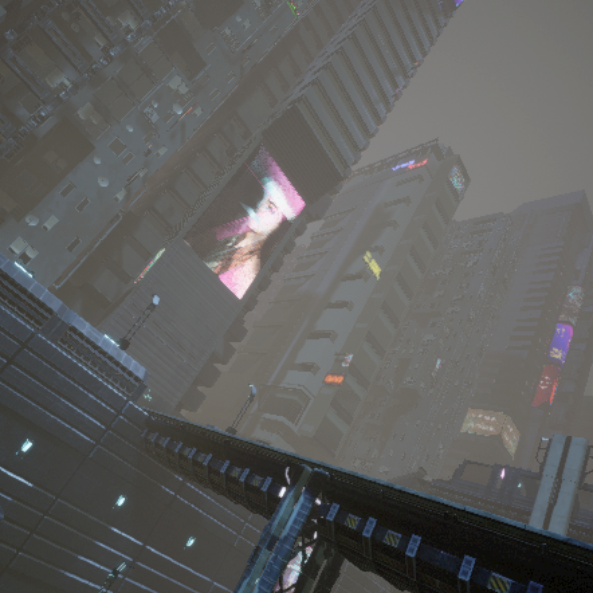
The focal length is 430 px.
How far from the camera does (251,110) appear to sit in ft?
161

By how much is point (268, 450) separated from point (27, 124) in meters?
29.1

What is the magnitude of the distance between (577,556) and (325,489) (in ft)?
21.0

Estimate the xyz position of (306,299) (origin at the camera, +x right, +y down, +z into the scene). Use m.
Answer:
(1.37, 0.98, 74.64)

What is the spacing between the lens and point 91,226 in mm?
34296

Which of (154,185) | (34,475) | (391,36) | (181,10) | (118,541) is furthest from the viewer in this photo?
(391,36)

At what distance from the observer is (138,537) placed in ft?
73.3

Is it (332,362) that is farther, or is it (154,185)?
(332,362)

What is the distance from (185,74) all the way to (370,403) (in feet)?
191

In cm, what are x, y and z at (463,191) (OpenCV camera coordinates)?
(3039, -1881, 8657)

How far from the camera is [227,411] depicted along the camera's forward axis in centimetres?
6550

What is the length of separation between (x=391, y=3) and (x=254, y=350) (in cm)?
5016

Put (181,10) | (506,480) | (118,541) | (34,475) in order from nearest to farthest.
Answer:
(34,475) → (118,541) → (506,480) → (181,10)

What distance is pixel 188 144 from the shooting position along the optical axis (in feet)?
191

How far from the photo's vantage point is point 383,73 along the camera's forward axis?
5560cm

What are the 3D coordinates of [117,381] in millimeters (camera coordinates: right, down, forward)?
(-10156, 4847, 22910)

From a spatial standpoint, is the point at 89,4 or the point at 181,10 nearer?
the point at 89,4

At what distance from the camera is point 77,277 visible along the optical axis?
3553 centimetres

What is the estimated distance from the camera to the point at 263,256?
156 feet

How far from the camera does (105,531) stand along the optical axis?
20925 millimetres

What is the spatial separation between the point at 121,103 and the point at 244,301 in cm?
2008

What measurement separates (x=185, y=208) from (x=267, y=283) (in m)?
12.1

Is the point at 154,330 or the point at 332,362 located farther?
the point at 332,362
